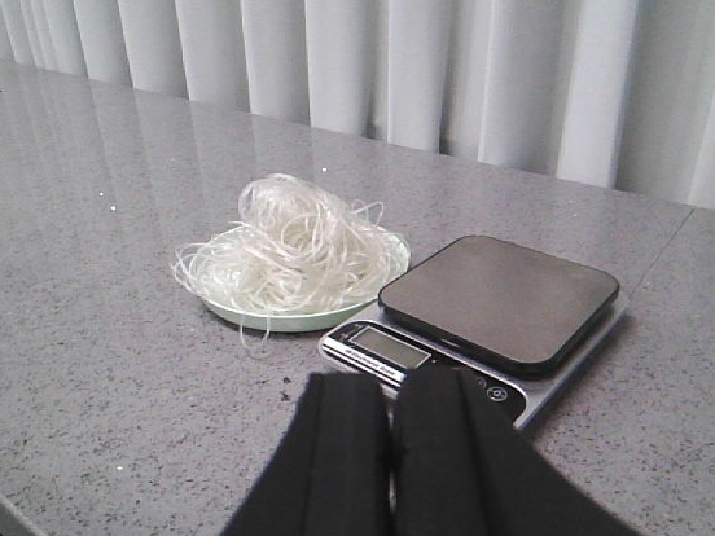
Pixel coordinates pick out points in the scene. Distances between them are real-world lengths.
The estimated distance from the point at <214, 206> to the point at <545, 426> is 0.447 m.
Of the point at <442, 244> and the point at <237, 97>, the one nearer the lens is the point at <442, 244>.
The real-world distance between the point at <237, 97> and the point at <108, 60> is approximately 0.328 m.
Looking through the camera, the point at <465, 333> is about 0.421 m away.
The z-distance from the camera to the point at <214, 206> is 0.708 m.
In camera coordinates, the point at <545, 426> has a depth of 0.395 m.
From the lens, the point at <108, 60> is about 1.254 m away.
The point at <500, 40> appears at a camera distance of 0.748 m.
